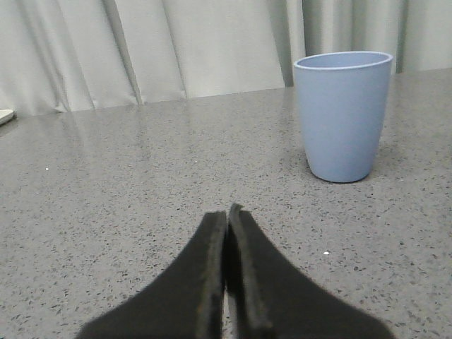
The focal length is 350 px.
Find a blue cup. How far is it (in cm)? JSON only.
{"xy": [342, 116], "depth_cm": 27.5}
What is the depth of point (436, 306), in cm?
18.2
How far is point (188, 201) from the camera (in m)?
0.312
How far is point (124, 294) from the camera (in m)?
0.216
